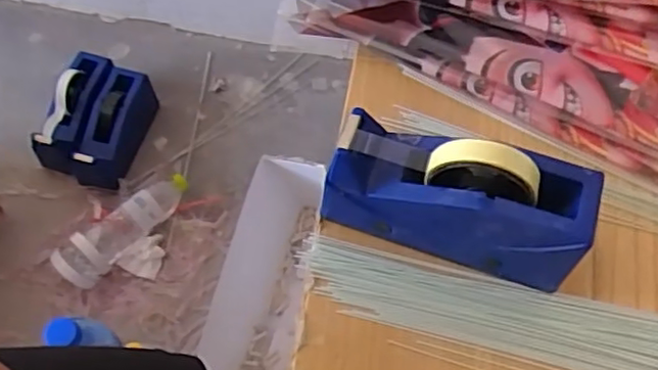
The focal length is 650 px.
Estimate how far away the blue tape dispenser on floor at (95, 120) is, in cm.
117.9
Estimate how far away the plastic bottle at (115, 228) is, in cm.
110.6
